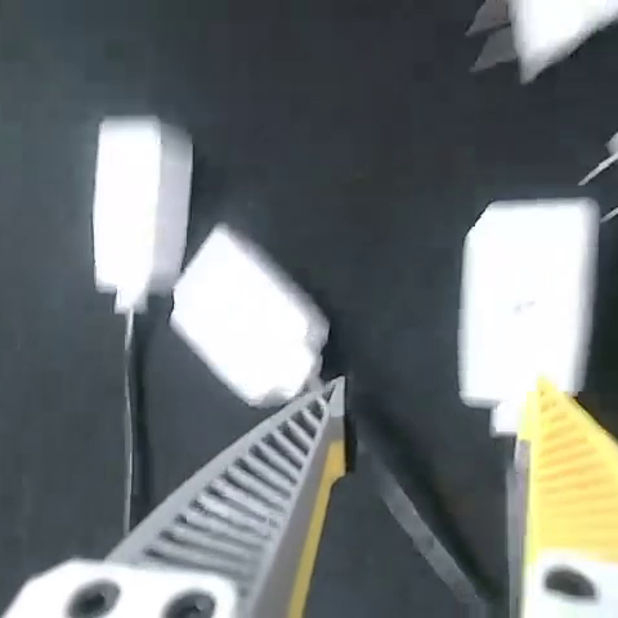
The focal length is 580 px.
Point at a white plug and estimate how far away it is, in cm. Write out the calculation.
Pixel: (144, 157)
Opposite edges: (133, 310), (147, 118)
Size in the image = √((147 − 133)² + (310 − 118)²) = 193 px
Real size ≈ 7.5 cm
Depth = focal length × real size ÷ size in the image = 580 × 7.5 ÷ 193 = 22.5 cm
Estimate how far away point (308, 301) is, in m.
0.194
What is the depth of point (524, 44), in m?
0.175
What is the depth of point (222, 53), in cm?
21.7
